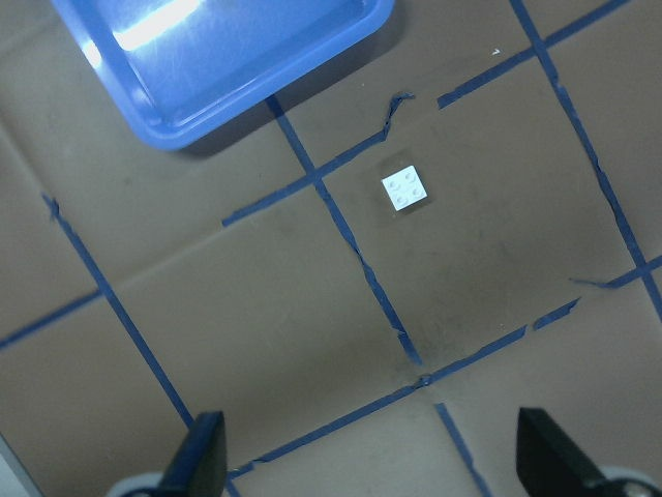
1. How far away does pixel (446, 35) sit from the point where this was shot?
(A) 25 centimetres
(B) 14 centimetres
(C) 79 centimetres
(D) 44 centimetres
D
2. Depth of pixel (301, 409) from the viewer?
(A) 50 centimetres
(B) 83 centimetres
A
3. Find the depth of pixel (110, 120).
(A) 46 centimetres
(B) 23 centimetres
A
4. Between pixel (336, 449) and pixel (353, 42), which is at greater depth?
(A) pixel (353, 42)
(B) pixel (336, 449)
B
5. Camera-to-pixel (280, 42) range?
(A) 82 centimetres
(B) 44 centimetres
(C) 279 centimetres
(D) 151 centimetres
B
